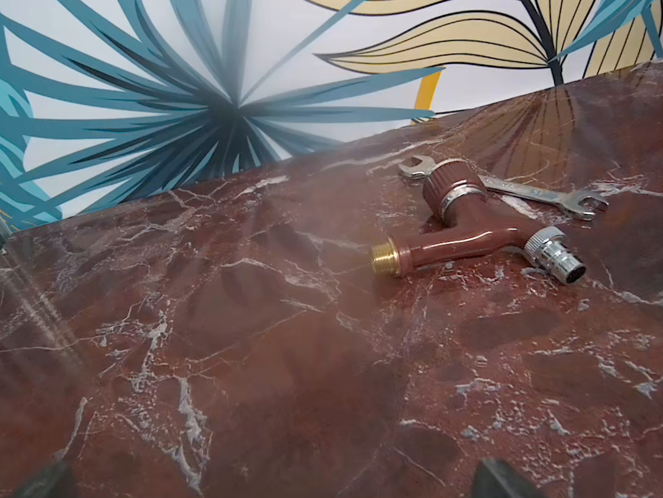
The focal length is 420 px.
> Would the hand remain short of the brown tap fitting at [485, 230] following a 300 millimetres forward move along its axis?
nope
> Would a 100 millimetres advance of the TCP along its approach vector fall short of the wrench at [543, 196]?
yep
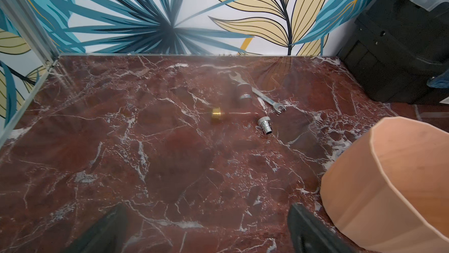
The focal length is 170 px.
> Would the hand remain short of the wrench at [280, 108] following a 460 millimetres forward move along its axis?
nope
